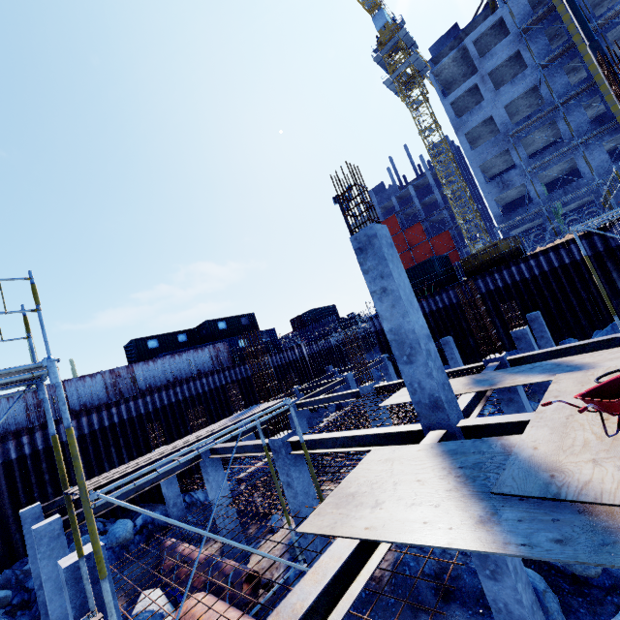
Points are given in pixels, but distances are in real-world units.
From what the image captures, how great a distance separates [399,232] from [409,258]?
556 centimetres

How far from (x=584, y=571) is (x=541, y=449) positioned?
5.11m

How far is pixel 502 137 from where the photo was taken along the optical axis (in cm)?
3183

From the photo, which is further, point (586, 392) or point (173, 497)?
point (173, 497)

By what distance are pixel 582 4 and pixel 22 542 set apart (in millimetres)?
54257

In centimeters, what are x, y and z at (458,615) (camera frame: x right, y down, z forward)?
(337, 693, 703)

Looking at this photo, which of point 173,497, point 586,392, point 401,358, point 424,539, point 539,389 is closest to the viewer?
point 424,539

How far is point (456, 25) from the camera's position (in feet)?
131

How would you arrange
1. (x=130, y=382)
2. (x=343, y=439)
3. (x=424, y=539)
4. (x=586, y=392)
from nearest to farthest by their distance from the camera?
(x=424, y=539) < (x=586, y=392) < (x=343, y=439) < (x=130, y=382)

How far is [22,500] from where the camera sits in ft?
49.1

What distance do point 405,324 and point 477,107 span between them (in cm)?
3818

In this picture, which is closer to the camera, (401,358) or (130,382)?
(401,358)

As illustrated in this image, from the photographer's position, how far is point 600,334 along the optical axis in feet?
48.1

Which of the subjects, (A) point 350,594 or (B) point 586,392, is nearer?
(A) point 350,594

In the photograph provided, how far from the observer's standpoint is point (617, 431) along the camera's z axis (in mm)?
3602

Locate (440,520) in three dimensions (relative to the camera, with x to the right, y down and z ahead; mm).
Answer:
(1384, 2238, 3293)

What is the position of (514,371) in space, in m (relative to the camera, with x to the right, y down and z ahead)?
(5.08, 1.53, 7.69)

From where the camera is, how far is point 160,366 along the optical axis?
2375 centimetres

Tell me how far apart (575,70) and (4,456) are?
5366cm

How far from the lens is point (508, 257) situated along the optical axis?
20.3m

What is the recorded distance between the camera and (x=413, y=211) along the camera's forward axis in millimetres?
65312

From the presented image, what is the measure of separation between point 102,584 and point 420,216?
219ft

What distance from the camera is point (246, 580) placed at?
9922 mm
